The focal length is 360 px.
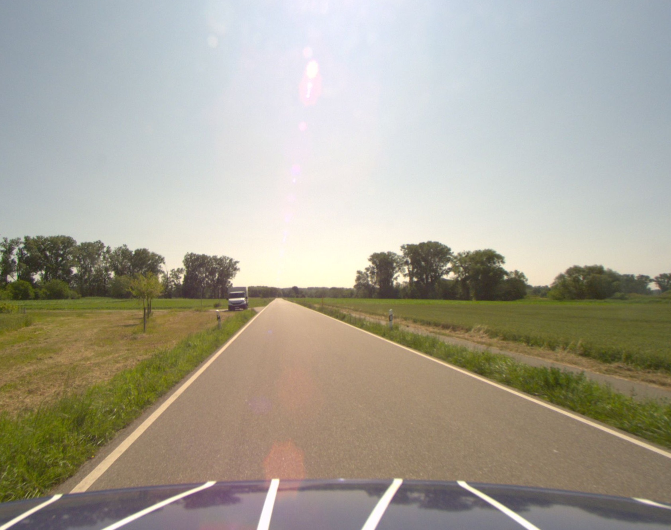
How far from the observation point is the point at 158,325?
73.6 ft

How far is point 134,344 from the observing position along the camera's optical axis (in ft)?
50.1

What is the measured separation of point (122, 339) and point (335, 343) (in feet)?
37.6

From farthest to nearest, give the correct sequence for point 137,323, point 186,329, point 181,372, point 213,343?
point 137,323 > point 186,329 > point 213,343 > point 181,372

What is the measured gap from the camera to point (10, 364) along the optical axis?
9.99 metres

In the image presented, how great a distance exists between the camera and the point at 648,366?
1059 cm

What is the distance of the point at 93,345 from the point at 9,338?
539 cm

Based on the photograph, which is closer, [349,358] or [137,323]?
[349,358]

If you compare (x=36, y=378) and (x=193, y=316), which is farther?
(x=193, y=316)

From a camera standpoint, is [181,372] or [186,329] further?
[186,329]

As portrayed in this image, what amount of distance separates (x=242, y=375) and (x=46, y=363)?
8189 mm

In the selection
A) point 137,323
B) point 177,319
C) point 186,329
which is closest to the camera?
point 186,329

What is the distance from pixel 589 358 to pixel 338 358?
807 cm

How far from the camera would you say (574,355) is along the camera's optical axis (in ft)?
41.2

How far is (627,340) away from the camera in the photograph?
16043mm

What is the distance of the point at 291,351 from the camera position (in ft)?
33.7

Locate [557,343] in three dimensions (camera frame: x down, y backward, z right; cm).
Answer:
(276, -1364, 736)

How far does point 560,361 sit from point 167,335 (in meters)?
17.3

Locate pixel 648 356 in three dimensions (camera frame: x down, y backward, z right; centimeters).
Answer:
(247, -1081, 799)

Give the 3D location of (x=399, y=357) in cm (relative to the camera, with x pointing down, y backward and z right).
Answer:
(256, -1021, 166)

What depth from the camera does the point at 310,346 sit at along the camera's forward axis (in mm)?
11397

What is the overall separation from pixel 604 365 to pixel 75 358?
1683 cm

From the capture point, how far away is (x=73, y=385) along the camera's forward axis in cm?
754
